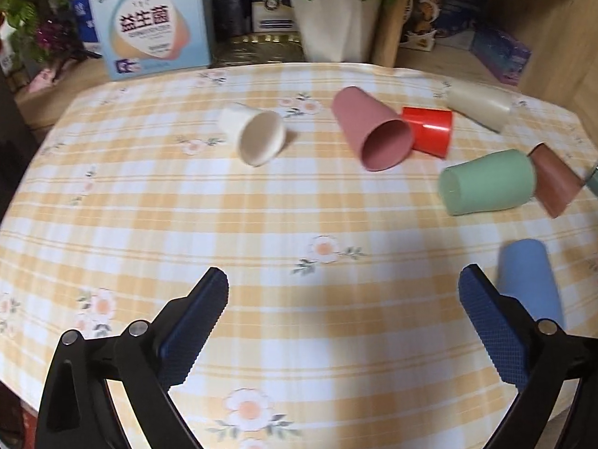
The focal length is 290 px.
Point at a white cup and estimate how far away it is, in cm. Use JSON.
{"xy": [256, 133], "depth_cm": 30.9}
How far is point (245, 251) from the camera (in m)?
0.25
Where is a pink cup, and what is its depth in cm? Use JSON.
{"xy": [367, 121], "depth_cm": 30.0}
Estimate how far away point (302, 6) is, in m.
0.41
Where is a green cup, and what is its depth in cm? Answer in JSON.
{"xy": [494, 181], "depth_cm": 27.6}
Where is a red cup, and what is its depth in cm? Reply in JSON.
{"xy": [430, 125], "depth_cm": 33.1}
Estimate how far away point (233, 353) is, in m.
0.19
